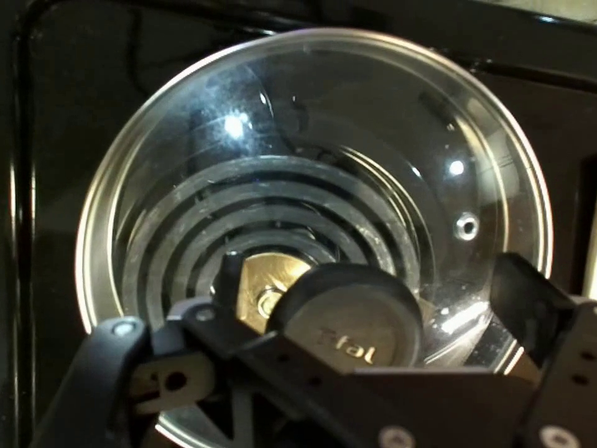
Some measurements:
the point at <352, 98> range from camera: 20.3 cm
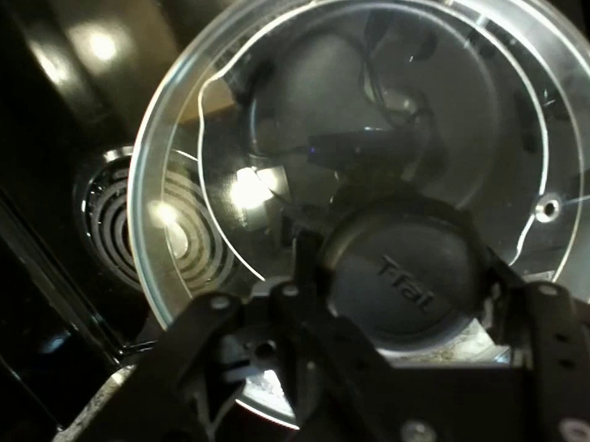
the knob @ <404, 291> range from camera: 14.3 cm
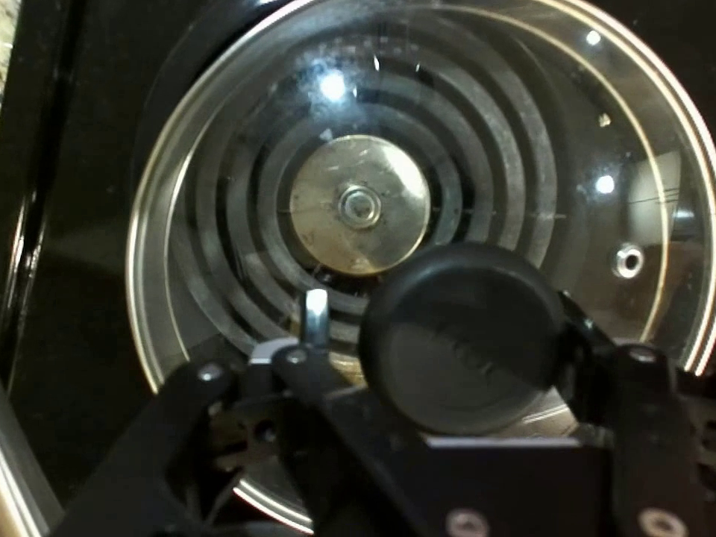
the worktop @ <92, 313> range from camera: 22.8 cm
